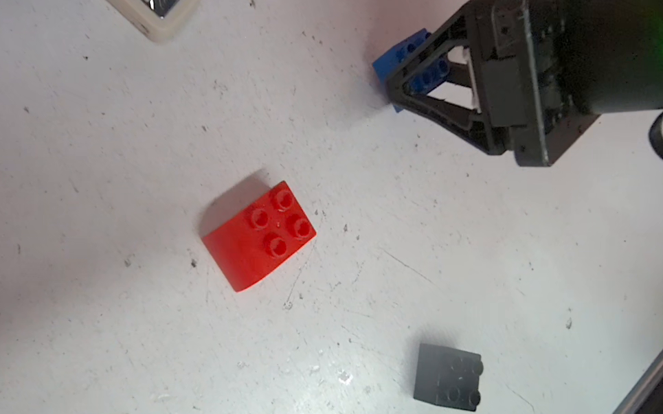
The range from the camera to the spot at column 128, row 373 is 197 millimeters.
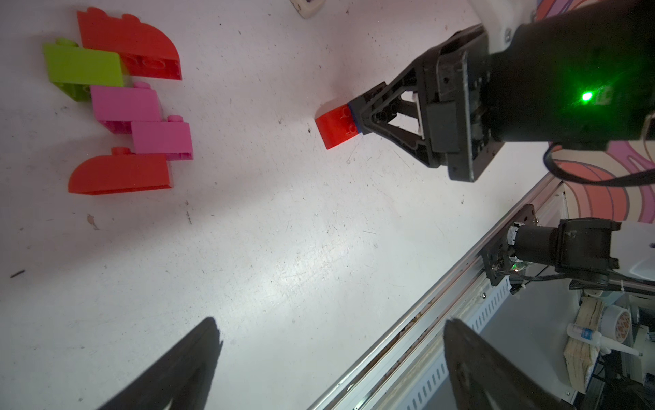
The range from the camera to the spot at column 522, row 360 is 470 millimeters.
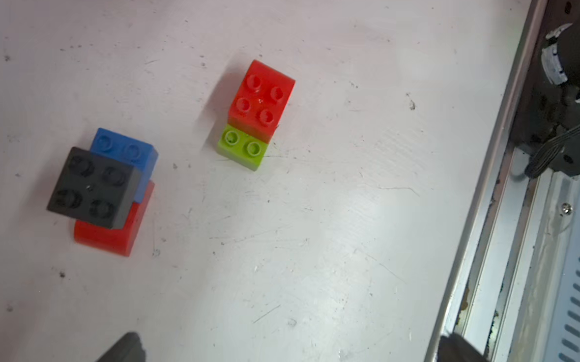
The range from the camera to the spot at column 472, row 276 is 265 millimeters.
